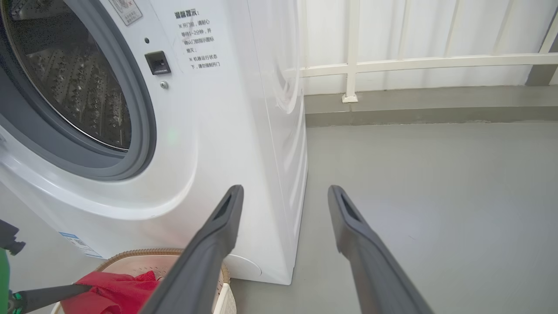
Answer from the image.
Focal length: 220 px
State how much farther from the camera the steel drum at (74, 79) is than the grey gasket at (139, 130). Tell me briefly.
253 mm farther.
I want to know how far the white railing at (414, 63) is from the camera. Tell me briefly.
I'd say 967 mm.
Which one is more distant from the lens: the spot at pixel (481, 150) or the spot at pixel (115, 158)? Tell me briefly.
the spot at pixel (481, 150)
What is the true 3D distance from the grey gasket at (139, 130) to the steel drum at (74, 79)? Tell me briefly.
Estimated: 469 mm.
Check if the spot at pixel (329, 72) is closer to camera than the spot at pixel (431, 199). Answer yes or no.
No
